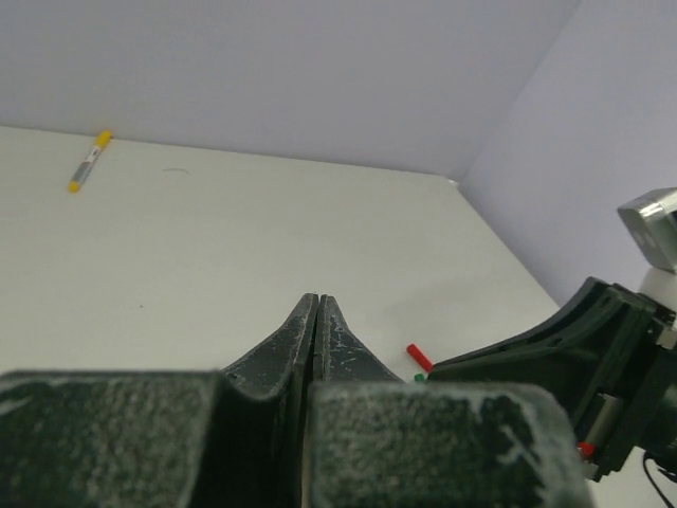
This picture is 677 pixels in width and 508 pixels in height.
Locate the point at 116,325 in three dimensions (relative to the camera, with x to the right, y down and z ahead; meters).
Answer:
(-0.214, 0.067, 0.400)

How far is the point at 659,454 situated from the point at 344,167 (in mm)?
669

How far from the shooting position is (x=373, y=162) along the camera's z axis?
2.744ft

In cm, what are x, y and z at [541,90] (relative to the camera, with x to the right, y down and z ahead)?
(39.6, -32.3, 79.7)

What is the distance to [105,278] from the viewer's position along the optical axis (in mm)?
433

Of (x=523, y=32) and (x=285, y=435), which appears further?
(x=523, y=32)

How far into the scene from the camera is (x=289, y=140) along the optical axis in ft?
2.378

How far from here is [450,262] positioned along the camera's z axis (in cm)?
70.0

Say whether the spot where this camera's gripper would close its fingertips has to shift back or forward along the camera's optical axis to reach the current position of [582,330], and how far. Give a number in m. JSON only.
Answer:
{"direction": "forward", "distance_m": 0.065}

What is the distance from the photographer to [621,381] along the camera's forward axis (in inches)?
8.14

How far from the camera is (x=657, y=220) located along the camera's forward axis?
0.700 feet

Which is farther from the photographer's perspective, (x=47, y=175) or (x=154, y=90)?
(x=154, y=90)

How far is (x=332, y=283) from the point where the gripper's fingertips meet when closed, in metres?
0.408

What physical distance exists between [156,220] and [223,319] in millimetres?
169

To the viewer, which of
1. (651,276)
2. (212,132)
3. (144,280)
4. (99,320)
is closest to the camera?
(651,276)

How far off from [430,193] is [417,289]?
31.4 centimetres

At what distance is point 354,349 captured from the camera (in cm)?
9.5

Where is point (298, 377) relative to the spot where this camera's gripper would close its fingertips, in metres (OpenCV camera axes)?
(-0.009, 0.004, -0.071)

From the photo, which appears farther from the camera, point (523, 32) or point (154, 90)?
point (523, 32)

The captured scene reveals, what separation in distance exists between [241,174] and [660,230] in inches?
22.22

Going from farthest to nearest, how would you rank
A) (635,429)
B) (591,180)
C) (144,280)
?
1. (591,180)
2. (144,280)
3. (635,429)

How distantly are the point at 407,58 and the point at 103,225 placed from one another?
535 millimetres

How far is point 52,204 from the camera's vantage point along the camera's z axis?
0.477 m

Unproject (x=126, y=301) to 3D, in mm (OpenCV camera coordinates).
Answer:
(-217, 46, 423)

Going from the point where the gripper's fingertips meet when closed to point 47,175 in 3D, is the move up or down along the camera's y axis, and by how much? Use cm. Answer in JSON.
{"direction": "up", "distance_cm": 12.0}

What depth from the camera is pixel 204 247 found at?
0.518m

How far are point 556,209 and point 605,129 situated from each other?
0.503 feet
